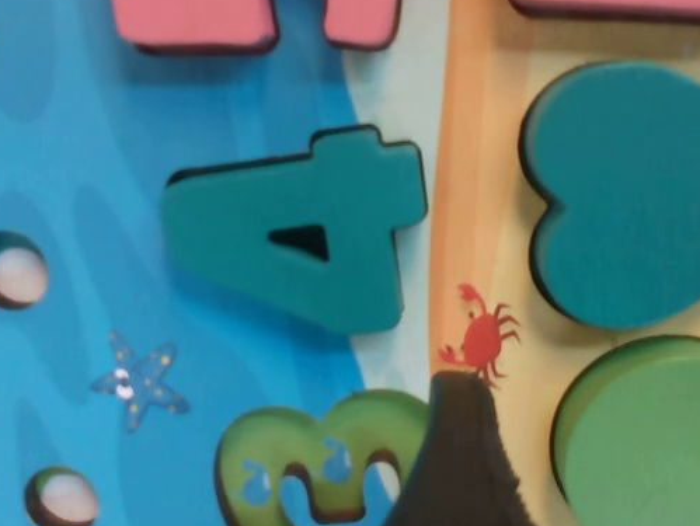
The teal heart at (x=660, y=192) to pixel (x=233, y=284), how far (inches)? Return JSON.
Answer: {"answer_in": 2.5}
Pixel (x=233, y=284): less than 8 in from camera? Return JSON.
Answer: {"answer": true}
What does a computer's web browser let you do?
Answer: View websites
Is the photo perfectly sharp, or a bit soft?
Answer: A bit soft
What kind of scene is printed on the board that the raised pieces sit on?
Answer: A beach and sea scene
distance from camera to the teal heart at (x=660, y=192) (inches)? Return JSON.
Answer: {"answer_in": 4.6}
Tell me how far into the scene pixel (x=676, y=59) sits, measured from the camera. (in inches) Return JSON.
Answer: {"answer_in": 4.7}
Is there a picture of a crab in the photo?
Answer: Yes, a red one
